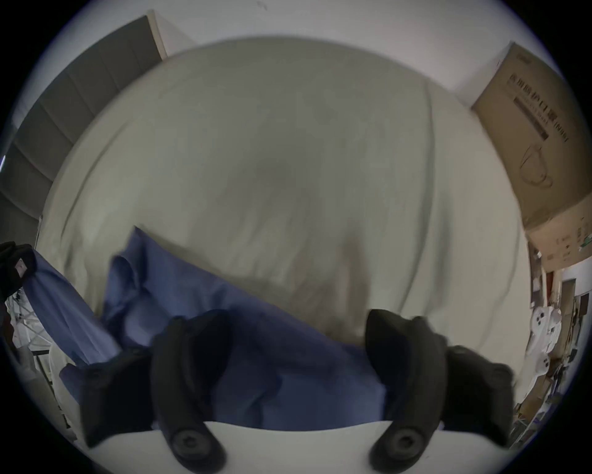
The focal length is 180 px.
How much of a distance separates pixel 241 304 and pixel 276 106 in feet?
0.636

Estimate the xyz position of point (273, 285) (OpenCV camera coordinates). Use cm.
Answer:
(-1.4, 3.0, 10.7)

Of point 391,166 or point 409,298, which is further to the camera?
point 391,166

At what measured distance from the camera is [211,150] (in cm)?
13.5

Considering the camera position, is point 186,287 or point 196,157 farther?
point 196,157

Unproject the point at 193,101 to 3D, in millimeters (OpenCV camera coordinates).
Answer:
(-135, -179, 159)

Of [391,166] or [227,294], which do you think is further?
[391,166]

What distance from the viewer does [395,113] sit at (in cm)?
17.0

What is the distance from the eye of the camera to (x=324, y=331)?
100 mm

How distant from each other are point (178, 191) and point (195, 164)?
0.029 meters

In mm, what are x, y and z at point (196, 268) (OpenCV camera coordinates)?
(-70, 22, 110)

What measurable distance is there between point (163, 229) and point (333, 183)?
139 mm

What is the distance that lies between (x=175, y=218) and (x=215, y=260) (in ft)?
0.167

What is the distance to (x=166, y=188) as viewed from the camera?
4.85 inches

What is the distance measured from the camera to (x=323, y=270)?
0.111 metres

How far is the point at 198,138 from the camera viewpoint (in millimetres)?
139

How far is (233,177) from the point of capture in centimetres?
12.8

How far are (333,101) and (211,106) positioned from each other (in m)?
0.145

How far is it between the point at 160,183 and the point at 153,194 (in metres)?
0.012

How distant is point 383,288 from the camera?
10.9 cm

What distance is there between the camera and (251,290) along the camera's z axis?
106mm
